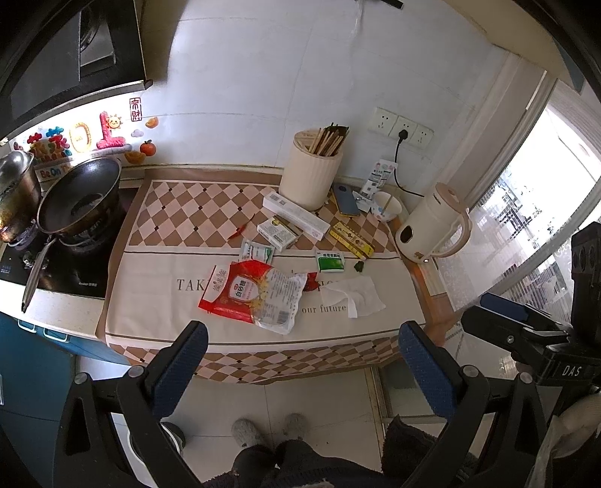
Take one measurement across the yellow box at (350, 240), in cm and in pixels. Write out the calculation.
Actual size ≈ 13.8 cm
Opposite edges: (331, 226), (370, 256)
Size in pixels = sqrt((370 - 331)^2 + (256 - 226)^2) = 49 px
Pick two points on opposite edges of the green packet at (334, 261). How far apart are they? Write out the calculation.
Actual size ≈ 7.4 cm
Opposite edges: (316, 261), (344, 261)
Size in pixels = 344 - 316 = 28 px
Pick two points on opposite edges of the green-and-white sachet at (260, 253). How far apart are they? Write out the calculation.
Actual size ≈ 8.2 cm
Opposite edges: (240, 249), (272, 256)
Size in pixels = sqrt((272 - 240)^2 + (256 - 249)^2) = 33 px
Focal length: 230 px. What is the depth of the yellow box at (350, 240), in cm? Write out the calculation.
Distance from the camera = focal length * actual size / size in pixels = 230 * 13.8 / 49 = 64.8 cm
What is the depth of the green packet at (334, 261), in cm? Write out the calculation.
Distance from the camera = focal length * actual size / size in pixels = 230 * 7.4 / 28 = 60.8 cm
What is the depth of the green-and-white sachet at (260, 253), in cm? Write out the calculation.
Distance from the camera = focal length * actual size / size in pixels = 230 * 8.2 / 33 = 57.2 cm
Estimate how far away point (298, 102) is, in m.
0.504
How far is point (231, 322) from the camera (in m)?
0.429
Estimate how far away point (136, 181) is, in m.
0.591
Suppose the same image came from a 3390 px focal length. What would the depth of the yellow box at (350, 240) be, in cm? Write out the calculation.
Distance from the camera = focal length * actual size / size in pixels = 3390 * 13.8 / 49 = 954.7 cm
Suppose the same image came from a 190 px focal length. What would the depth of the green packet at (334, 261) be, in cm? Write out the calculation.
Distance from the camera = focal length * actual size / size in pixels = 190 * 7.4 / 28 = 50.2 cm
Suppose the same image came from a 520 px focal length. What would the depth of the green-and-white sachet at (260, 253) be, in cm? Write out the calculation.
Distance from the camera = focal length * actual size / size in pixels = 520 * 8.2 / 33 = 129.2 cm
